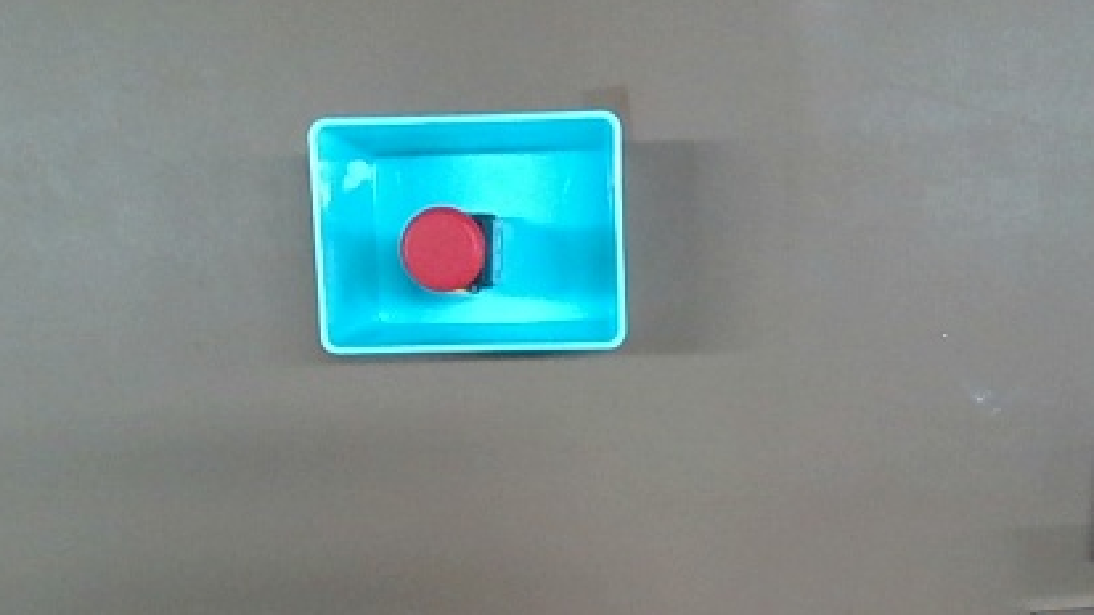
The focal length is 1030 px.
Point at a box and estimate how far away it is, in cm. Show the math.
Pixel: (581, 202)
Opposite edges: (312, 237), (622, 230)
Apparent size = sqrt((622 - 312)^2 + (237 - 230)^2) = 310 px
Real size ≈ 15.7 cm
Distance = focal length * real size / apparent size = 1030 * 15.7 / 310 = 52.2 cm
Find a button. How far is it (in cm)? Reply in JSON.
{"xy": [443, 250], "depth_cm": 46.8}
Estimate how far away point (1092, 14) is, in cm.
52.1
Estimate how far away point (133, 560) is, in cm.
56.9
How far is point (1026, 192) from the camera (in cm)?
53.3
